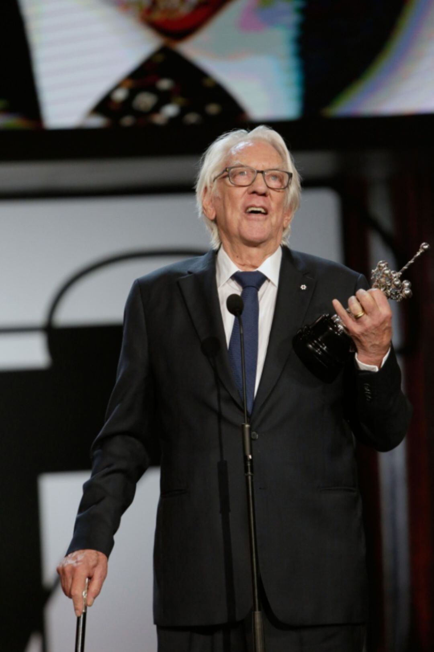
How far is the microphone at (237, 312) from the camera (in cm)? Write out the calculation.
Opposite edges: (239, 295), (244, 425)
Real size across the line of sight ≈ 24.4 cm
Apparent size = √((244 − 239)² + (425 − 295)²) = 130 px
Focal length ≈ 7200 px
Depth = focal length × real size ÷ apparent size = 7200 × 24.4 ÷ 130 = 1351.4 cm
